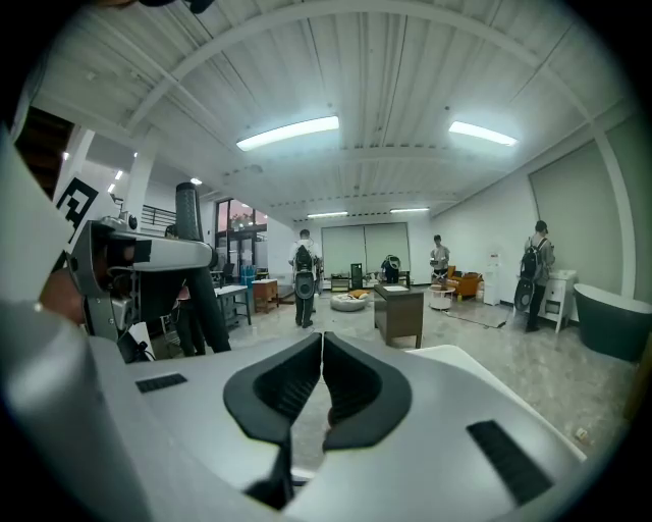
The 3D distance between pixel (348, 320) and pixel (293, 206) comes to 137.7 in.
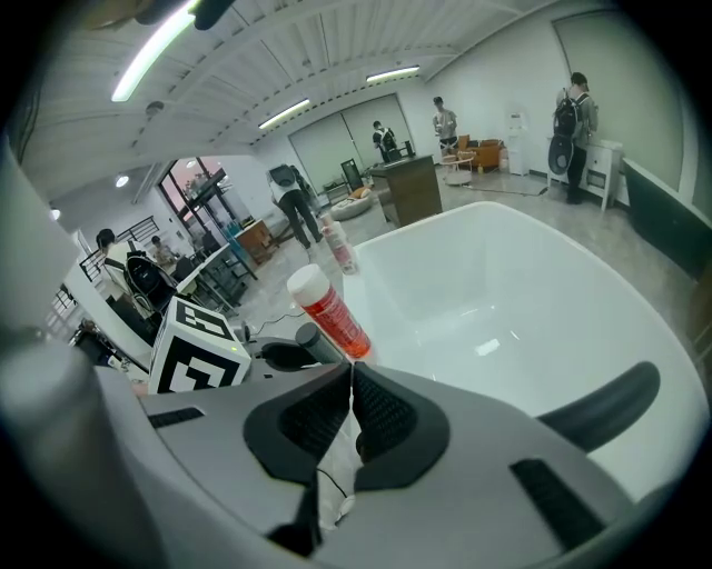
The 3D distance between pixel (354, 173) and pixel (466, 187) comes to 121.2 in.
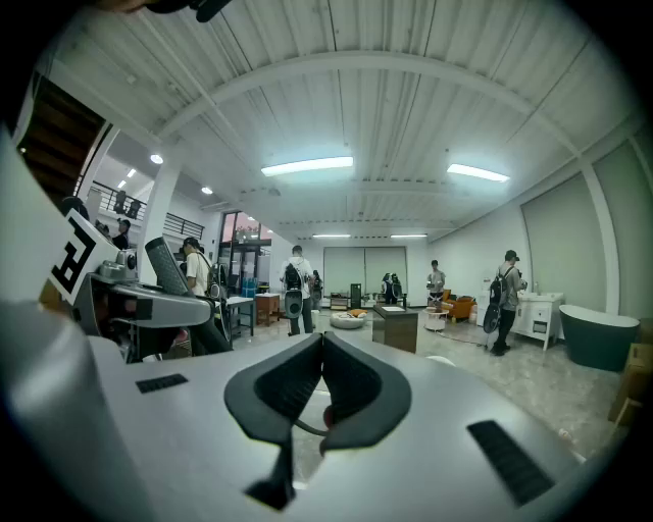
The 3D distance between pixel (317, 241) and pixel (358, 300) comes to 114.8 in.
